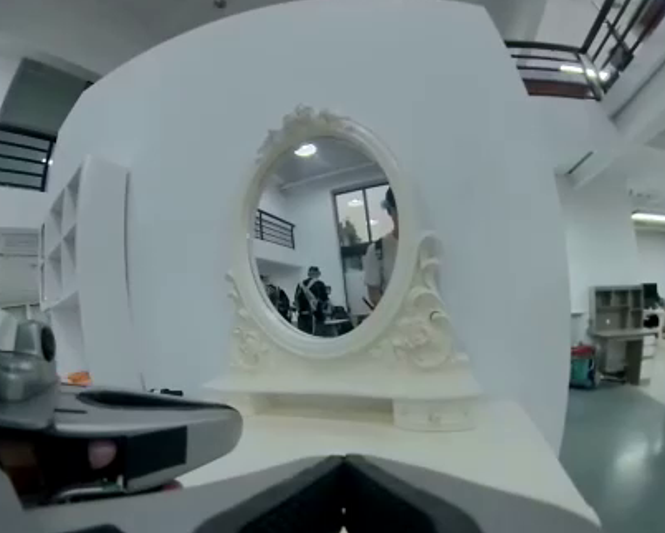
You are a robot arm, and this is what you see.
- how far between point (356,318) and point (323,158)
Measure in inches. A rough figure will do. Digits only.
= 19
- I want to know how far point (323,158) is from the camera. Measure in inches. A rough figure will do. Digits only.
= 29
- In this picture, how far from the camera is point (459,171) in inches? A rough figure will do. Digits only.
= 24
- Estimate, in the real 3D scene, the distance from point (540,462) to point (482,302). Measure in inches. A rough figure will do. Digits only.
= 15
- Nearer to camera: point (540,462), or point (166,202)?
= point (540,462)
